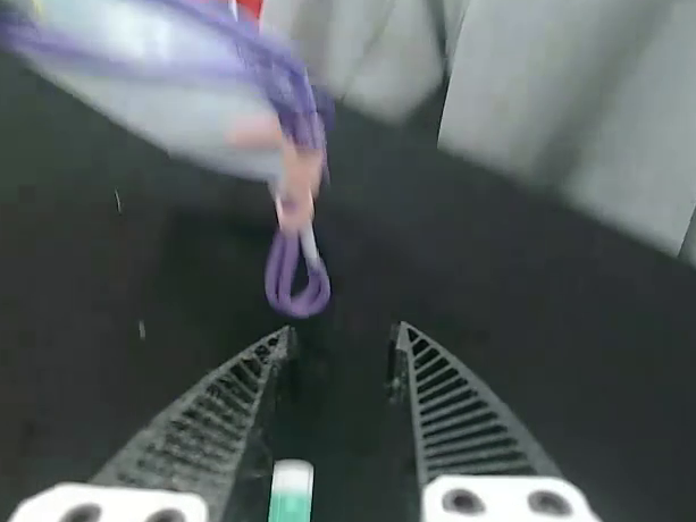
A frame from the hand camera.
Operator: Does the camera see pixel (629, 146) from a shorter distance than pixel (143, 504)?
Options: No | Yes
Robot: No
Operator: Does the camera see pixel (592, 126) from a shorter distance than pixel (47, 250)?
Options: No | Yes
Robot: No
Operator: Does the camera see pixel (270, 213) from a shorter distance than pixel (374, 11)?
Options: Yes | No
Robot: Yes
